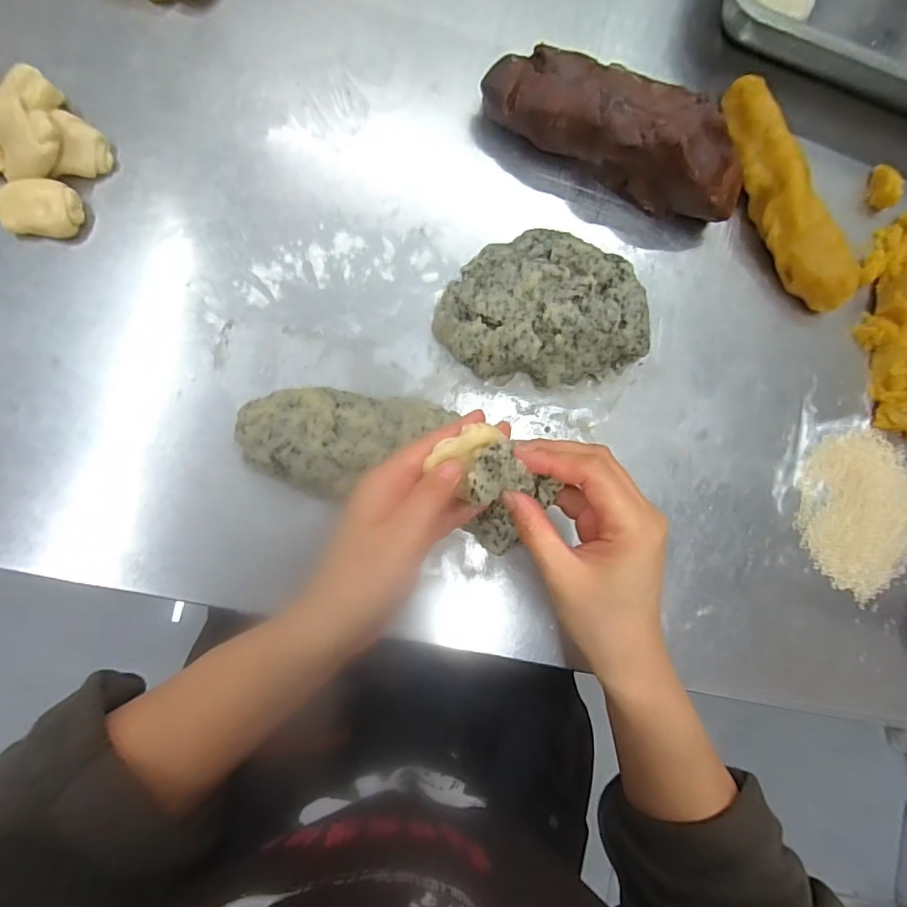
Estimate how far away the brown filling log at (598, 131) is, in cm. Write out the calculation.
Endpoints: (484, 74), (741, 184)
True size ≈ 20.1 cm
Apparent size = √((741 - 484)² + (184 - 74)²) = 280 px
Focal length ≈ 490 px
Depth = focal length × true size / apparent size = 490 × 20.1 / 280 = 35.2 cm
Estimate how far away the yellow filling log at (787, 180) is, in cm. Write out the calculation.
Endpoints: (728, 86), (841, 306)
True size ≈ 18.8 cm
Apparent size = √((841 - 728)² + (306 - 86)²) = 247 px
Depth = focal length × true size / apparent size = 490 × 18.8 / 247 = 37.3 cm
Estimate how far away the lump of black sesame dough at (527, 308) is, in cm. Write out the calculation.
Endpoints: (434, 312), (649, 312)
True size ≈ 15.1 cm
Apparent size = 649 - 434 = 215 px
Depth = focal length × true size / apparent size = 490 × 15.1 / 215 = 34.4 cm
